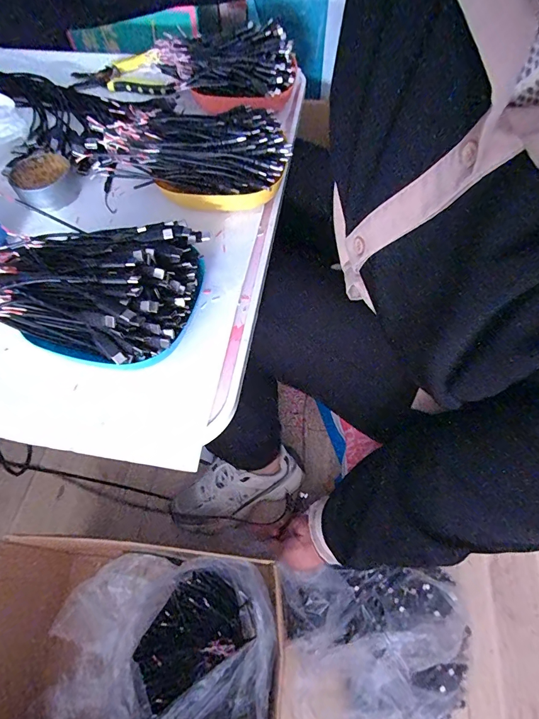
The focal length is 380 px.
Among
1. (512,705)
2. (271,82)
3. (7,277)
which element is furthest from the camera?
(512,705)

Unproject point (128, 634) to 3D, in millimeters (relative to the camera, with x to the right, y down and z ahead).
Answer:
(-231, 448, 622)

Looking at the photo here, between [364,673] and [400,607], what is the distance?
108mm

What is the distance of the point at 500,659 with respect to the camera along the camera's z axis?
645 millimetres

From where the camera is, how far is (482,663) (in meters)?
0.65

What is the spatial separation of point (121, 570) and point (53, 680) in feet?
0.53

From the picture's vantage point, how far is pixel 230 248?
38.1cm

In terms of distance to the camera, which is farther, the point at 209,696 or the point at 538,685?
the point at 538,685

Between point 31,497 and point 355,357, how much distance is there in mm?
714

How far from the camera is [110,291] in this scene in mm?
262

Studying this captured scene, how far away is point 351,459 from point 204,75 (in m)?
0.53

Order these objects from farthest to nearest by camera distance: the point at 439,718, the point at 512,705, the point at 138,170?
the point at 512,705 > the point at 439,718 > the point at 138,170

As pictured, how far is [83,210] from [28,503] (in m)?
0.63

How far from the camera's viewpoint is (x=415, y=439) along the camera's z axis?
36.6 centimetres

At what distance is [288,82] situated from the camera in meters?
0.48

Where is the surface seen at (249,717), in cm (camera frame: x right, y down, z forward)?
(-2.5, 42.9, 45.8)

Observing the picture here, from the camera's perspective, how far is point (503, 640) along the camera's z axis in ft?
2.16

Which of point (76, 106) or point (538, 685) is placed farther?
point (538, 685)

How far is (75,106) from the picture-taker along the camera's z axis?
0.50 meters

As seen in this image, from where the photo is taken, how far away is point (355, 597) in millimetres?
607

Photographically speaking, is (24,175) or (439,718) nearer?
(24,175)

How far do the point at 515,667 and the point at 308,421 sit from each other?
53.5cm

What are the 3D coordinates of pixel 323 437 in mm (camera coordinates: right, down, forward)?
(115, 166, 816)
